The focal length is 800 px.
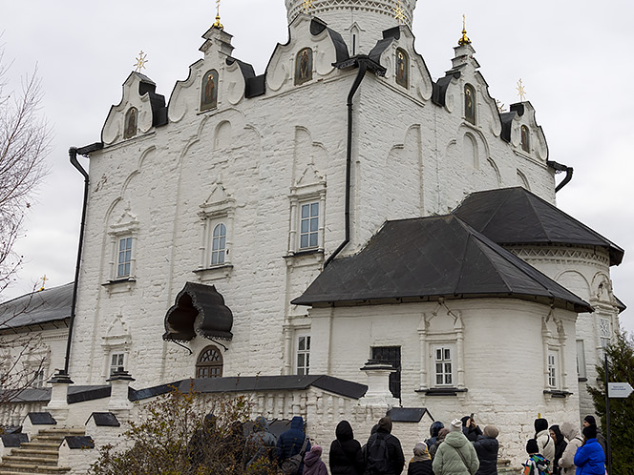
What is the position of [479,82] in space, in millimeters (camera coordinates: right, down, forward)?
(5494, -5234, 26545)

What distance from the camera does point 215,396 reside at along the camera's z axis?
12095 mm

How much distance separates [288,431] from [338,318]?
755cm

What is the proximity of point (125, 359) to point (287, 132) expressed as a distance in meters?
8.74

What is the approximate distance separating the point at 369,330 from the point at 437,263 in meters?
2.22

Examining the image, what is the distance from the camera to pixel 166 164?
26071mm

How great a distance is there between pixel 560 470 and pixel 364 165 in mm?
12180

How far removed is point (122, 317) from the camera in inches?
1020

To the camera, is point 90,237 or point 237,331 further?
point 90,237

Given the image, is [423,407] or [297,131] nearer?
[423,407]

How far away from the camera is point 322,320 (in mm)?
19654

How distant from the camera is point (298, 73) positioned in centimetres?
2334

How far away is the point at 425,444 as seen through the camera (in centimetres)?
1194

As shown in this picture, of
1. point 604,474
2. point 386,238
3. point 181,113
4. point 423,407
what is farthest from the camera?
point 181,113

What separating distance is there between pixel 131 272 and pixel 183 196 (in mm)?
3002

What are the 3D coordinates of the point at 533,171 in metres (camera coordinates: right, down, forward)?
(7.96, -2.44, 29.07)

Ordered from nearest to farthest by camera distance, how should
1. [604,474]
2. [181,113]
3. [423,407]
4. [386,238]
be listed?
[604,474], [423,407], [386,238], [181,113]

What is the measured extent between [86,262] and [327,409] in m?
14.3

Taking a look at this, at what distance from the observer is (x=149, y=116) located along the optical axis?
27.1 meters

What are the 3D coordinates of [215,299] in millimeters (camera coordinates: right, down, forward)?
(-2786, 1671, 22693)

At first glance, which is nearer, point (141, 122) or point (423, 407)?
point (423, 407)

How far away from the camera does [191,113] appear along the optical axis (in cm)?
2580

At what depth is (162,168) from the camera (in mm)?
26152
